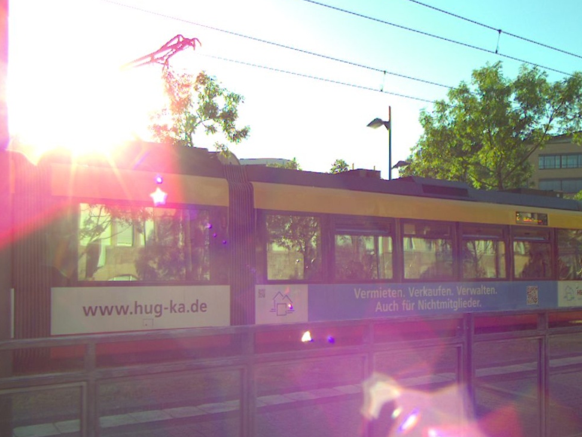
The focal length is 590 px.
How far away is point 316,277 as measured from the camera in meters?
10.9

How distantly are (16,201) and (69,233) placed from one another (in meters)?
0.86

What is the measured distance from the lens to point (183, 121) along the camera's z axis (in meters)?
16.3

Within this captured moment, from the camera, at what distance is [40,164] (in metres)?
8.18

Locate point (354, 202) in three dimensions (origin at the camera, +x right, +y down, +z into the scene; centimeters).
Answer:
(120, -28, 1158)

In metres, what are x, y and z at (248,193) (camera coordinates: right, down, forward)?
(-0.76, -0.41, 10.29)

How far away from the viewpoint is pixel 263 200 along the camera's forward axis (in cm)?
1044

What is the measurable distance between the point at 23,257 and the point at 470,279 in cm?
948

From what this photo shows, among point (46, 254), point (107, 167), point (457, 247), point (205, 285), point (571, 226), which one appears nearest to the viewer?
point (46, 254)

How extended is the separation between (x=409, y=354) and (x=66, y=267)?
5543 mm

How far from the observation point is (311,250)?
13.3 meters

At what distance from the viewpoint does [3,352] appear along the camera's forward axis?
25.1 feet

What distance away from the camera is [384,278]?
11.9 meters

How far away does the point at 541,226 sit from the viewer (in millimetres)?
15484

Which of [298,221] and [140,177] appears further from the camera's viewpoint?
[298,221]

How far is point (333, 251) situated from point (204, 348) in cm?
305

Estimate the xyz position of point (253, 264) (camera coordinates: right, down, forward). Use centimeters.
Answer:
(-66, 76, 1014)

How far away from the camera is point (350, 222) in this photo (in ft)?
37.9

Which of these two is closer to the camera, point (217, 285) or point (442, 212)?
point (217, 285)

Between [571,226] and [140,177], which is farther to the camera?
[571,226]

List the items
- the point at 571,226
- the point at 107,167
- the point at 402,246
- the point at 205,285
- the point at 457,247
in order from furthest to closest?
the point at 571,226 → the point at 457,247 → the point at 402,246 → the point at 205,285 → the point at 107,167

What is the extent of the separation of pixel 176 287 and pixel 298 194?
2.92m

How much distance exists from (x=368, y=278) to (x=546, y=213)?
626 cm
